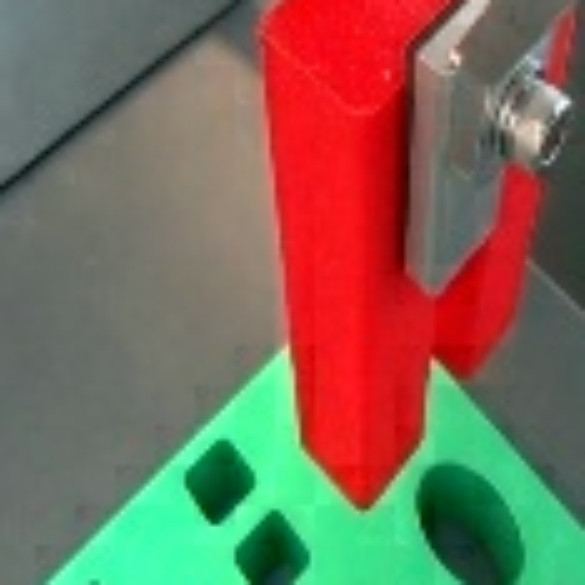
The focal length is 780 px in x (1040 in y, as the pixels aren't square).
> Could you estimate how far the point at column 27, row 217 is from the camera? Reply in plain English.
That's 0.518 m.
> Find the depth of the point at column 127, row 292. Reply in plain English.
0.485 m, roughly.
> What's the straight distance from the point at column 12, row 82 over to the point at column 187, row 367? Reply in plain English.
Looks like 0.194 m.
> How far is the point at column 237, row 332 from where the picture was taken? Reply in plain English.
It's 0.466 m away.
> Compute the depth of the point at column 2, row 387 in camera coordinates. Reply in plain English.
Close to 0.462 m.
